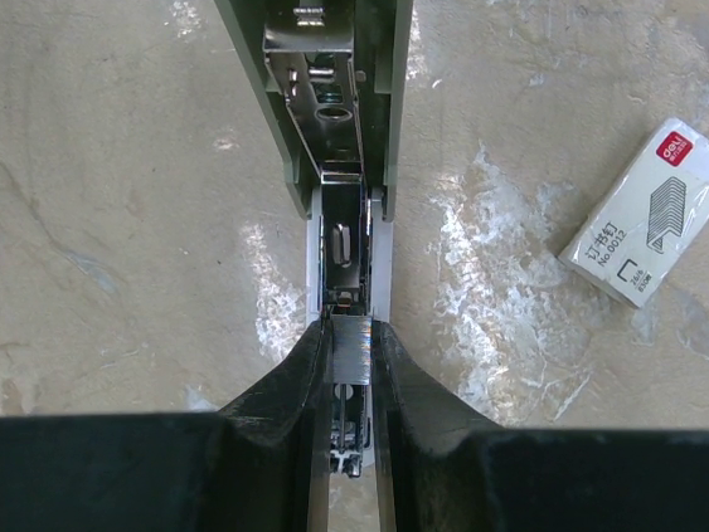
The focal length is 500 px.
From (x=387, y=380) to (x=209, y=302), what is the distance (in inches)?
4.23

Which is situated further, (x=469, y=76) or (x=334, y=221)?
(x=469, y=76)

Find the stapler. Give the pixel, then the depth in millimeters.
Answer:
(374, 102), 100 millimeters

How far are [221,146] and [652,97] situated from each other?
14.9cm

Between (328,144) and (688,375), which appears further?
(688,375)

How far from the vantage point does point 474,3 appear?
0.543 feet

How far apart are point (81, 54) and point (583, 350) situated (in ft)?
0.687

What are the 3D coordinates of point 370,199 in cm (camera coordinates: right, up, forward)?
(0.5, 1.9, 14.2)

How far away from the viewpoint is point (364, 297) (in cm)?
14.5

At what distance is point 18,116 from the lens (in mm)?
181

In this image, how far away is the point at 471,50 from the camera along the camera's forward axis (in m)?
0.168

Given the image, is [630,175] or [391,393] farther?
[630,175]

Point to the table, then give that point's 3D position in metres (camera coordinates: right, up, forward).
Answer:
(96, 214), at (-0.096, 0.019, 0.183)

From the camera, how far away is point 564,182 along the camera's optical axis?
0.171 metres

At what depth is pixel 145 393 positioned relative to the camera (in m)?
0.191

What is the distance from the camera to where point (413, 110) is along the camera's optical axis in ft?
0.562

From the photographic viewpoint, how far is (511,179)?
172 mm

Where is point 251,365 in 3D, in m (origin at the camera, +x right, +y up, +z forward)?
(-0.039, -0.038, 0.187)
